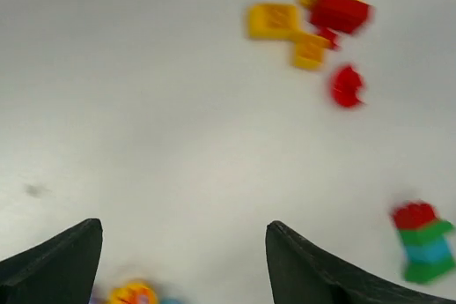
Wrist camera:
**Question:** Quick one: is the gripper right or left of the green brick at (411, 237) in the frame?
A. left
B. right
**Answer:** A

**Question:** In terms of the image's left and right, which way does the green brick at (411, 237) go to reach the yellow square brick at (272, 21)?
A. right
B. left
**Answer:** B

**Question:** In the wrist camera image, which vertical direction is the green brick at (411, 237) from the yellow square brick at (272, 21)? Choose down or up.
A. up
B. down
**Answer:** B

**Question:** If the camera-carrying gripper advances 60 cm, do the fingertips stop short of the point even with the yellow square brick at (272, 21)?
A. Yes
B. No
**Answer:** B

